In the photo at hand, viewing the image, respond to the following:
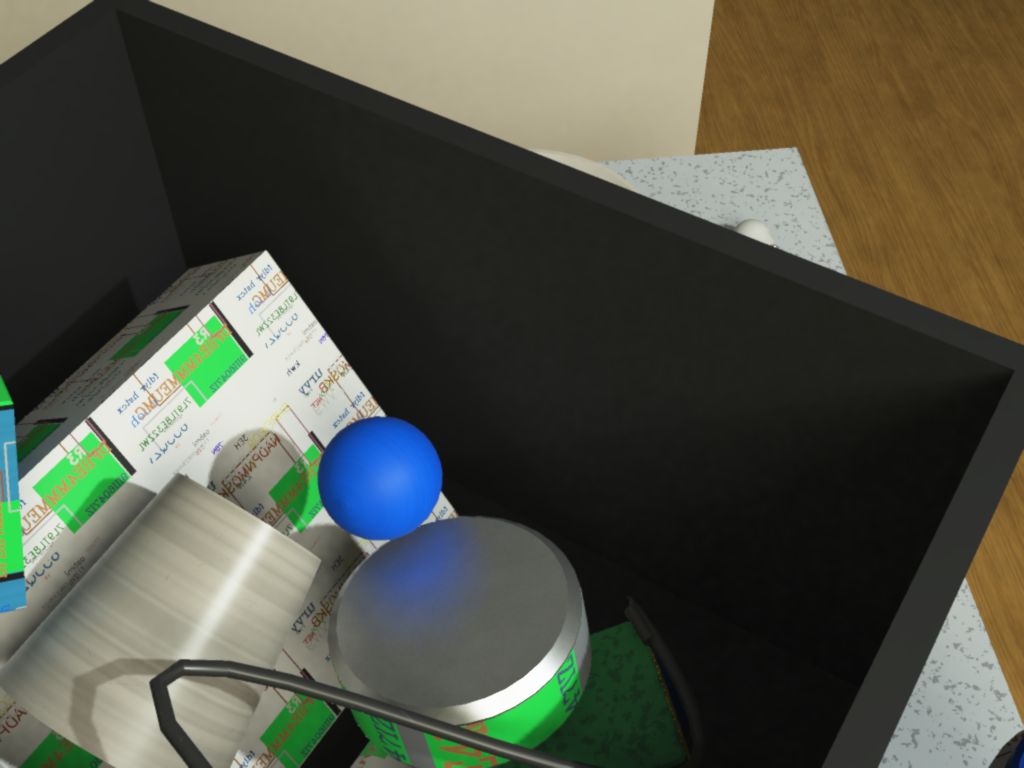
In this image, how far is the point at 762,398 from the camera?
0.473 metres

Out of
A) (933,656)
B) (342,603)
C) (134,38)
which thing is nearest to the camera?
(342,603)

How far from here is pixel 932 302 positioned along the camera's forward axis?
1.834 metres

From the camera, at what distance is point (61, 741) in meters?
0.443

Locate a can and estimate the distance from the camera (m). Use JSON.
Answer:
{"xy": [463, 638], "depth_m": 0.410}

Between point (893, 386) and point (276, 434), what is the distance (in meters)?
0.235

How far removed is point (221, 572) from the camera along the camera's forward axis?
15.66 inches

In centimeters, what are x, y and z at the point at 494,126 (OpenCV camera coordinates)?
(-1.5, -22.1, 110.5)

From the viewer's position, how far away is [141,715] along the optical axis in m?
0.381

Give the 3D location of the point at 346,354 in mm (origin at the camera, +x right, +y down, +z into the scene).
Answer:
(-79, -14, 615)

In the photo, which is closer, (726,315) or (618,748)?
(618,748)

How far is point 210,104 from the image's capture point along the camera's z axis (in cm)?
53.8

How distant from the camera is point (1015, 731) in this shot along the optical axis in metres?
0.557

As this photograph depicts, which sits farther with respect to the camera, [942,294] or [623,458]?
[942,294]

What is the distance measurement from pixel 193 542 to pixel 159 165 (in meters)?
0.253

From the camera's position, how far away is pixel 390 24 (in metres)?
1.017

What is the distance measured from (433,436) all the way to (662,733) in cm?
24.3

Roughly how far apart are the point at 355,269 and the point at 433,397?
74 millimetres
